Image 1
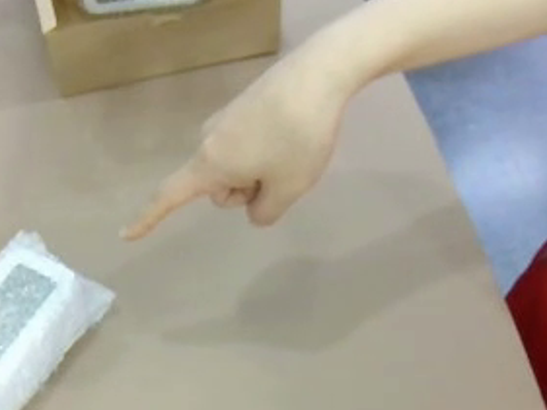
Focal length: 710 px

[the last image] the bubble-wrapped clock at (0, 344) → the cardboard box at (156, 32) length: 14.2 inches.
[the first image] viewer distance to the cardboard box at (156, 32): 27.4 inches.
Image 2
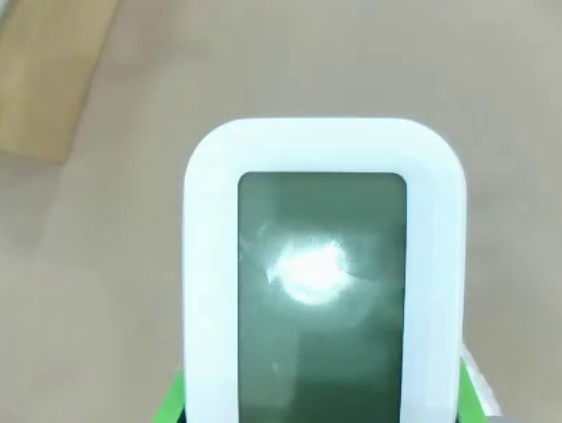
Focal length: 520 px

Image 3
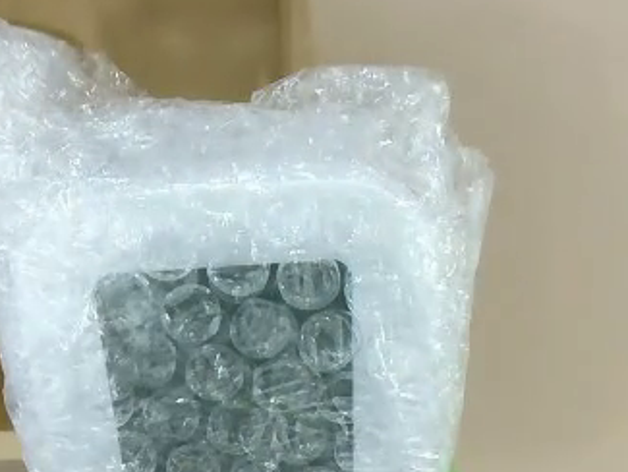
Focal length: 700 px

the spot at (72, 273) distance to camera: 3.9 inches.
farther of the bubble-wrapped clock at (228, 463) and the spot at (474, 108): The spot at (474, 108).
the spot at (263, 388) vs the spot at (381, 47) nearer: The spot at (263, 388).
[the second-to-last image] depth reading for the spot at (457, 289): 4.1 inches.
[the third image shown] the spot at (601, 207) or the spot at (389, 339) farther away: The spot at (601, 207).
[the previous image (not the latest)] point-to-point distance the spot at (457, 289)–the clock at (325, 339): 1.2 inches.
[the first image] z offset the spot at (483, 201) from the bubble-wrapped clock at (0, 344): 54.2 inches.
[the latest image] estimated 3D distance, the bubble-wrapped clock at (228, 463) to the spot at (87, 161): 2.1 inches.
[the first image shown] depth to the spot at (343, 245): 24.0 inches.
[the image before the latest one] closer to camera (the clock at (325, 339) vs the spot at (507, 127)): The clock at (325, 339).
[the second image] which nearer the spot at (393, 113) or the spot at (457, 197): The spot at (457, 197).
